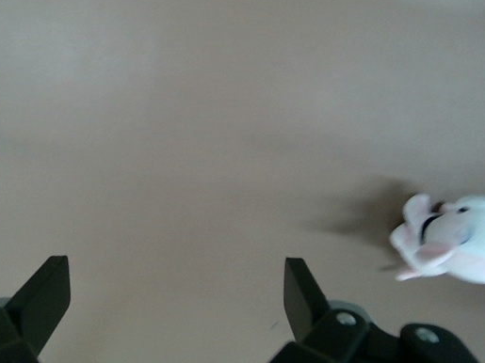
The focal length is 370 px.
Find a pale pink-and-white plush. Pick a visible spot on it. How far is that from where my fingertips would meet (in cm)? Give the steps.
Where the fingertips would meet: pixel (176, 279), depth ≈ 16.4 cm
Pale pink-and-white plush: pixel (453, 239), depth ≈ 45.1 cm
Ahead = object depth − fingertip depth = 45.1 − 16.4 = 28.7 cm
Right of the fingertips ≈ 32.7 cm
Down from the fingertips ≈ 6.0 cm
Distance = √(ahead² + right² + down²) = √(28.7² + 32.7² + 6.0²) = 43.9 cm
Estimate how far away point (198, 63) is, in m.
0.570
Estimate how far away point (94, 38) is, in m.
0.565
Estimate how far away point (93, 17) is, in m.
0.561
